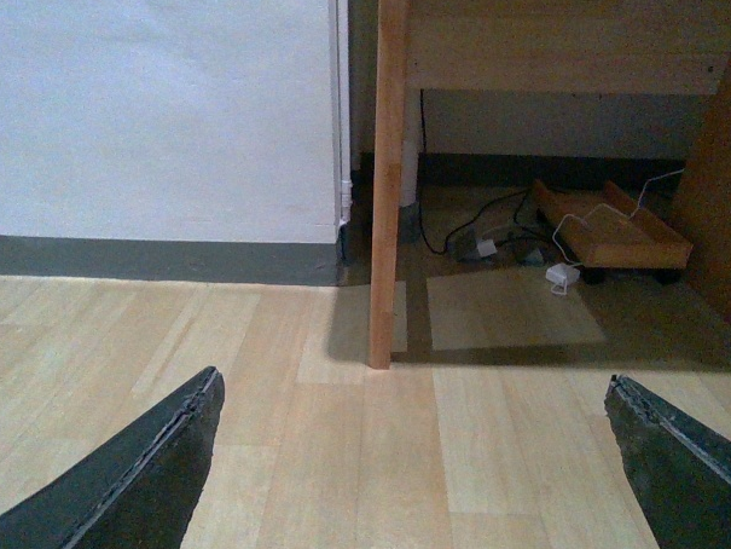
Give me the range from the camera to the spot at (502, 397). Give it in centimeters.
Its depth is about 83.1 cm.
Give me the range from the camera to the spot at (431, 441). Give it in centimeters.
Its depth is about 74.5 cm.
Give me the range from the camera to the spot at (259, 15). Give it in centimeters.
Its depth is about 83.8 cm.
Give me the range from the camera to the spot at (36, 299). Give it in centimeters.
Its depth is about 103.9 cm.
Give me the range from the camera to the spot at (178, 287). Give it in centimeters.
Its depth is about 109.2 cm.
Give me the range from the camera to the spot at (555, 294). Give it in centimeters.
Its depth is about 111.4 cm.
